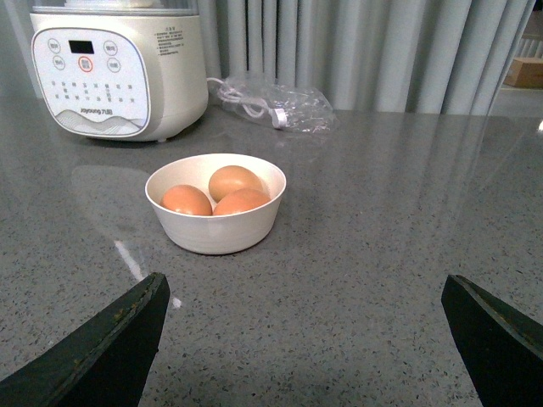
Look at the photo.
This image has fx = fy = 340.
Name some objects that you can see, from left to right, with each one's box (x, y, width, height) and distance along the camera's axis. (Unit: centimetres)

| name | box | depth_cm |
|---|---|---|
| white egg cooker | [31, 0, 177, 141] | 41.1 |
| white bowl | [145, 153, 141, 101] | 25.8 |
| brown egg | [160, 185, 52, 30] | 27.3 |
| white power cord | [207, 77, 80, 51] | 60.6 |
| clear plastic bag | [208, 72, 131, 61] | 61.4 |
| brown egg | [209, 165, 56, 38] | 30.9 |
| brown egg | [213, 188, 58, 27] | 27.1 |

